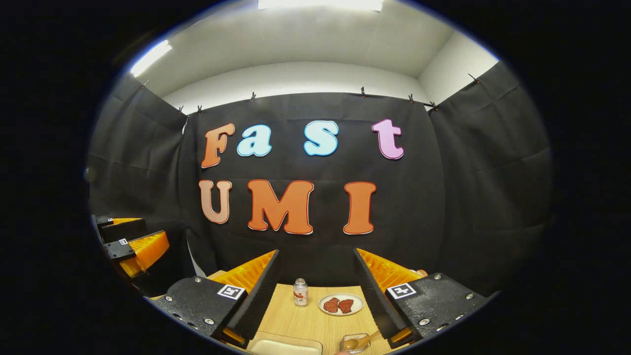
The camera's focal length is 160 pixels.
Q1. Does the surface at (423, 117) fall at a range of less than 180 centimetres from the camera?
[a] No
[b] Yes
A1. b

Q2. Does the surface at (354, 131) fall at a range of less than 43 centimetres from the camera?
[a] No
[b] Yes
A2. a

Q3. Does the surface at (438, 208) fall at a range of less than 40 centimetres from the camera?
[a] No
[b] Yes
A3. a

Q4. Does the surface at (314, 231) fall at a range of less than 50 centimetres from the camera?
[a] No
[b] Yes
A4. a

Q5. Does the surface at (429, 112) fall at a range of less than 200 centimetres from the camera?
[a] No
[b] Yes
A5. b

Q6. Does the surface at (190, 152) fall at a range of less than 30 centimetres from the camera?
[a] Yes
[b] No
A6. b

